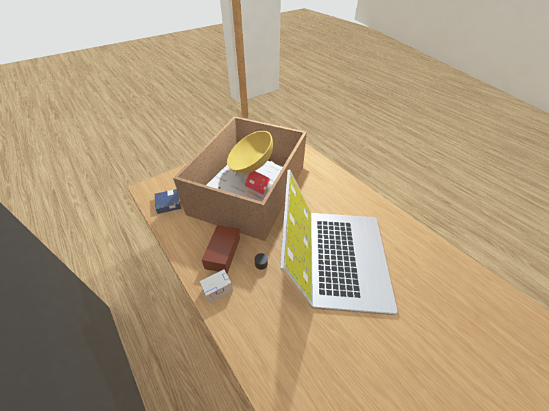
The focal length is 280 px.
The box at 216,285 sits 73.0 centimeters from the camera.
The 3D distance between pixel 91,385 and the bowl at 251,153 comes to 85.1 centimeters.
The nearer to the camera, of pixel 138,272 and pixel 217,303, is pixel 217,303.
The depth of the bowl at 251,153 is 99.5 centimeters.
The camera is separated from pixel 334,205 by 99.8 centimeters.
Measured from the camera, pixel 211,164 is 101.3 centimeters away.
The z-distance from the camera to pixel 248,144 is 99.7 centimeters.
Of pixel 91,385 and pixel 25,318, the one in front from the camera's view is pixel 25,318.
